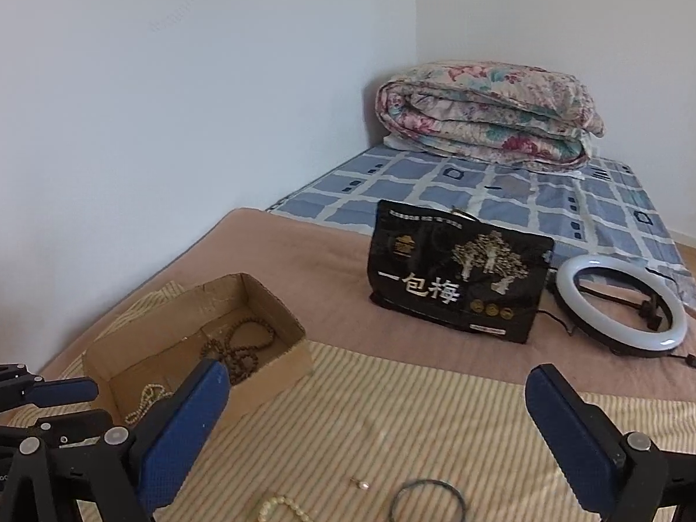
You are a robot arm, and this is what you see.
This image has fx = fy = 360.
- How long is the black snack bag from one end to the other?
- 9.1 inches
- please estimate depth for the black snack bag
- 17.9 inches
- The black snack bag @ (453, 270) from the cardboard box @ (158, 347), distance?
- 16.1 inches
